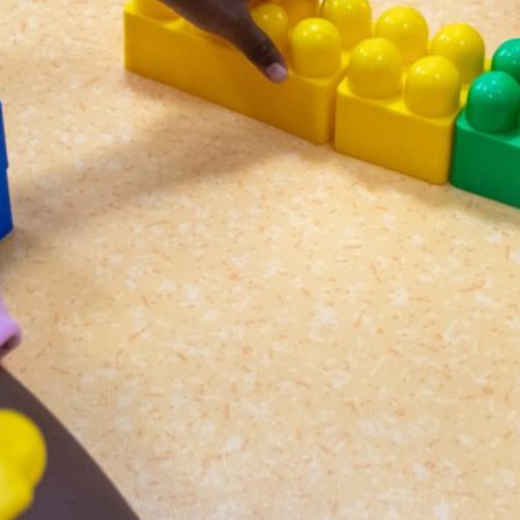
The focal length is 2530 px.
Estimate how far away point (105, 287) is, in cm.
115.3
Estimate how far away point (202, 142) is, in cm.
123.9
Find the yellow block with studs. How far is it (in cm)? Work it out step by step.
Pixel: (236, 75)
Opposite edges: (124, 52), (348, 60)
Span in pixels = sqrt((348 - 124)**2 + (60 - 52)**2) = 224 px
Actual span ~ 11.0 cm
Depth = focal length * actual span / span in pixels = 2530 * 11.0 / 224 = 124.2 cm
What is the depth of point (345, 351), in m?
1.125
